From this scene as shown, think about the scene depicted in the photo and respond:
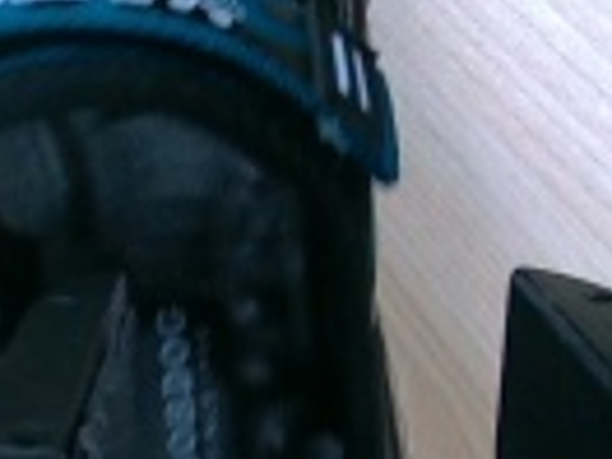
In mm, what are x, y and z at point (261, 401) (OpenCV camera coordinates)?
(-6, 24, 140)

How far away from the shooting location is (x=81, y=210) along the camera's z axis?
0.122 metres

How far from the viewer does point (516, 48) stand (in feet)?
0.675

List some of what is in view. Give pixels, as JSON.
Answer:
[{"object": "sandal", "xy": [90, 25]}]

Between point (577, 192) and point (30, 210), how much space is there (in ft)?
0.394

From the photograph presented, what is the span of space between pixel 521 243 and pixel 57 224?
10.9cm

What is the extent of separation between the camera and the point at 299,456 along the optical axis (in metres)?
0.143

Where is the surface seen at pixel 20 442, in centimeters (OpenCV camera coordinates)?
(-2.0, 1.5, 7.0)

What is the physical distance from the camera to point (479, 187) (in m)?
0.202

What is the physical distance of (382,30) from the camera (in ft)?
0.665

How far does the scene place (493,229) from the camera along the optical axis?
7.94 inches

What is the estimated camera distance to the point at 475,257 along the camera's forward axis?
0.658ft

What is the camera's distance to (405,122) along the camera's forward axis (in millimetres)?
201

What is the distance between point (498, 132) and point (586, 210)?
23 mm
